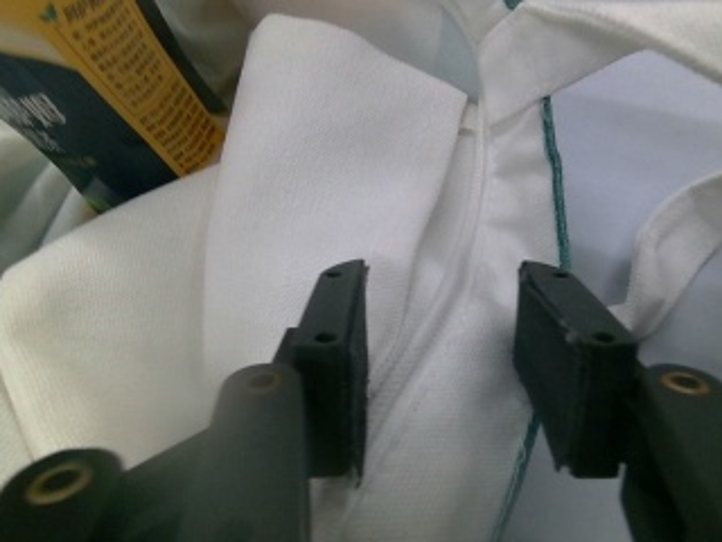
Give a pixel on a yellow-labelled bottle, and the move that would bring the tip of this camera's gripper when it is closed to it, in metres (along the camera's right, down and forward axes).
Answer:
(91, 77), offset (-0.082, -0.055, 0.011)

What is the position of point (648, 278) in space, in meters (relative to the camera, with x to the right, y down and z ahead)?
(0.088, 0.002, 0.142)

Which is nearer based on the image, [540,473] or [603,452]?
[603,452]

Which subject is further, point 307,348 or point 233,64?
point 233,64

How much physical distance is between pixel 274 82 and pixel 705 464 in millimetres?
116

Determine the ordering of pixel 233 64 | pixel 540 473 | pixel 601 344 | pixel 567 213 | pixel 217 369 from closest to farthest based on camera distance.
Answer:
pixel 601 344
pixel 217 369
pixel 540 473
pixel 567 213
pixel 233 64

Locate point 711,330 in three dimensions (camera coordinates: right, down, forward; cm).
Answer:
(10.8, 1.8, 14.3)

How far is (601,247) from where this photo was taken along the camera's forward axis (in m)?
0.163

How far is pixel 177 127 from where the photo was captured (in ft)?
0.483

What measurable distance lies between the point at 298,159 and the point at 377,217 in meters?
0.024

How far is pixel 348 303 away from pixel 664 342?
11.4 cm

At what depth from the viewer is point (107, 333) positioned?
100 millimetres

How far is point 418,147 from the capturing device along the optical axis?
117mm

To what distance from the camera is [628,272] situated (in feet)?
0.514

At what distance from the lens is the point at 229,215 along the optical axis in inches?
4.33

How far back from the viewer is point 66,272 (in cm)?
10.3

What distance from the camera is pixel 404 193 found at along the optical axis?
0.359 feet
